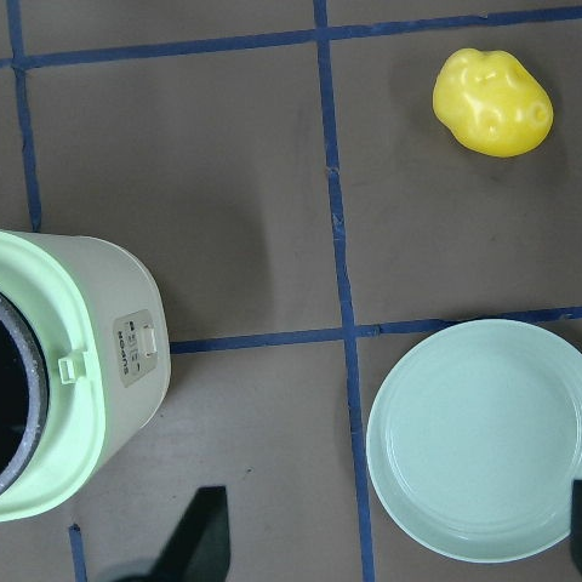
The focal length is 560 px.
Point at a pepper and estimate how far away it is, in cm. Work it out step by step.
Position in the image: (490, 102)
Endpoints: (448, 57), (532, 148)
Apparent size = √((532 − 448)² + (148 − 57)²) = 124 px
Actual size ≈ 9.2 cm
Depth = focal length × actual size / apparent size = 560 × 9.2 / 124 = 41.5 cm
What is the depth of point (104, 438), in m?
0.31
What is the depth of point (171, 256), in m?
0.46
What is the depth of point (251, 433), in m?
0.47
